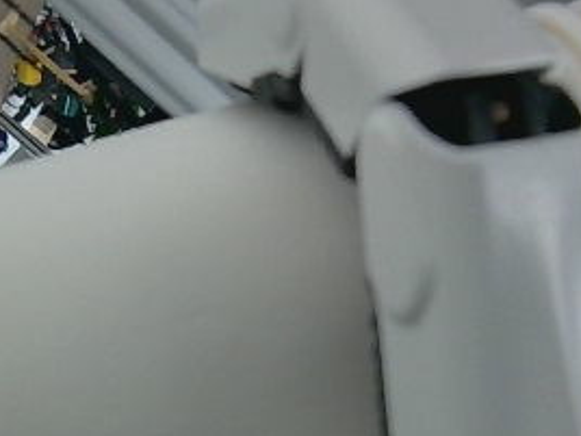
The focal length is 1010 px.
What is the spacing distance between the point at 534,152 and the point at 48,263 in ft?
0.175

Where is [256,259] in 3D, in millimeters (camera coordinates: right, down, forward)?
(-3, 4, 101)

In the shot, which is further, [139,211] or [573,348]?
[139,211]

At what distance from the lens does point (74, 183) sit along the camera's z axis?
0.366ft

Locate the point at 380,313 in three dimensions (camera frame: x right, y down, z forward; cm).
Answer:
(0.7, 0.8, 8.5)

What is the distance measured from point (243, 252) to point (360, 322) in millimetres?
13

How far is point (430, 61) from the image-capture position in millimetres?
82

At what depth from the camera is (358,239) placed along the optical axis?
0.100 metres

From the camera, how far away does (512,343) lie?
0.247 feet

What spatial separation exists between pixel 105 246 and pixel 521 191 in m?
0.047

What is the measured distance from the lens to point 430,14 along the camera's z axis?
8.7 centimetres

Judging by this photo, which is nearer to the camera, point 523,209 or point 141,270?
point 523,209

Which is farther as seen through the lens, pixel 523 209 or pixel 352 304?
pixel 352 304

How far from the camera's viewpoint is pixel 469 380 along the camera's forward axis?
3.04 inches

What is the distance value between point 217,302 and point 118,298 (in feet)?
0.036

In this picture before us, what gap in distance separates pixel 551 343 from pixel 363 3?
34mm

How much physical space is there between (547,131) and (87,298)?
49 mm

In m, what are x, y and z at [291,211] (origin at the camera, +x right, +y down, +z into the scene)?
(0.000, -0.001, 0.102)

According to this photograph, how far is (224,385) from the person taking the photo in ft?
0.326

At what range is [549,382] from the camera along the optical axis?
7.4 cm

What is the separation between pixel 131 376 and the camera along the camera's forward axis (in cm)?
10.1
